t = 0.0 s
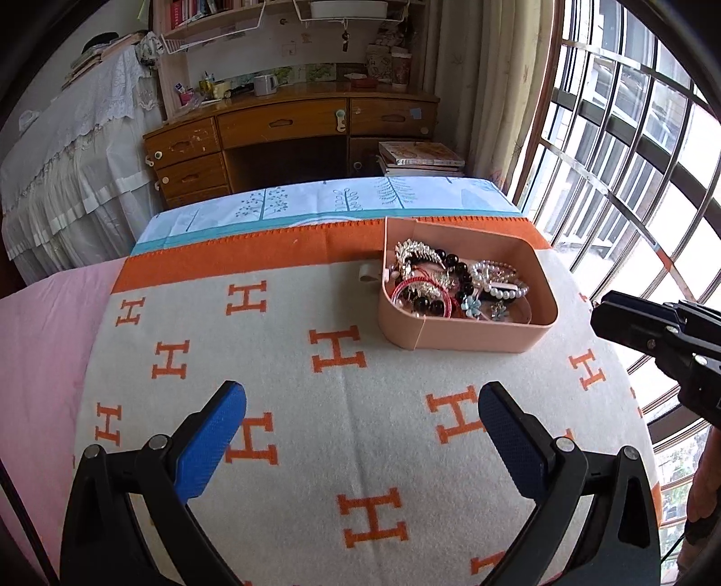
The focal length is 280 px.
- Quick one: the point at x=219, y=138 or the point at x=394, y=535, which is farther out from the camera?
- The point at x=219, y=138
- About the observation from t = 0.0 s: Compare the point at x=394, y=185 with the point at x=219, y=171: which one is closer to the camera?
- The point at x=394, y=185
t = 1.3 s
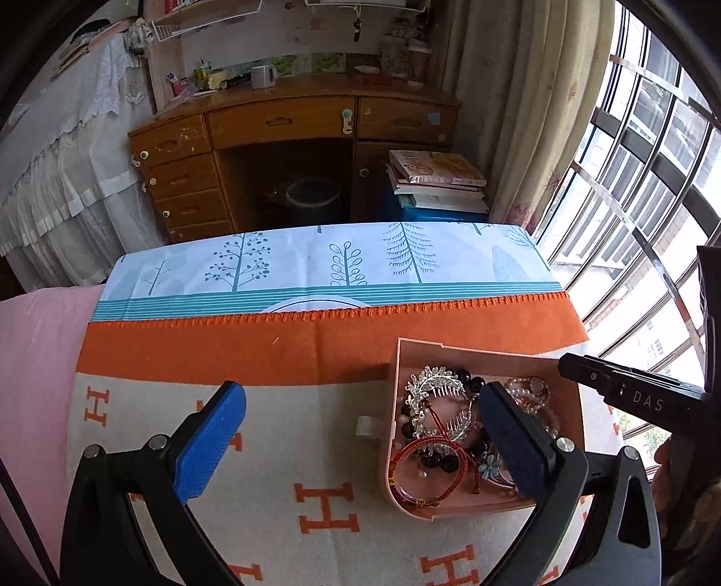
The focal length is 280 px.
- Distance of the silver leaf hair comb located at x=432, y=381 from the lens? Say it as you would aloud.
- Twenty-one centimetres
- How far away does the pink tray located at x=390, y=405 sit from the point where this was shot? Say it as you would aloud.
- Nineteen centimetres
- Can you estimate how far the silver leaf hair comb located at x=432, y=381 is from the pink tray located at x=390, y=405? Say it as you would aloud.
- Four centimetres
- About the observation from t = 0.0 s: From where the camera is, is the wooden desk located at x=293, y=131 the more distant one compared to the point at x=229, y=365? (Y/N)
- Y
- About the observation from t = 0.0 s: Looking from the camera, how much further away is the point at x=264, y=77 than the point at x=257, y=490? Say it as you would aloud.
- Fifty-nine centimetres
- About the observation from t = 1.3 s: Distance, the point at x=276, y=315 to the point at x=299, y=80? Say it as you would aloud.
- One hundred three centimetres
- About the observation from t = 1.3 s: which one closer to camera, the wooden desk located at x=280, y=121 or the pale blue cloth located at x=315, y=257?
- The pale blue cloth
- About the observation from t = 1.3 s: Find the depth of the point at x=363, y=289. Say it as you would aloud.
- Thirty centimetres
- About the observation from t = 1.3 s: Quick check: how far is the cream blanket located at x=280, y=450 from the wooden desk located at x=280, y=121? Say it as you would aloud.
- Ninety centimetres
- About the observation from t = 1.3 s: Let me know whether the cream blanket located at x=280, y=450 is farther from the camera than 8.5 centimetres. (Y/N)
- Y
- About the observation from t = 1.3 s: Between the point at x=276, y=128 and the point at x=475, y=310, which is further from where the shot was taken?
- The point at x=276, y=128
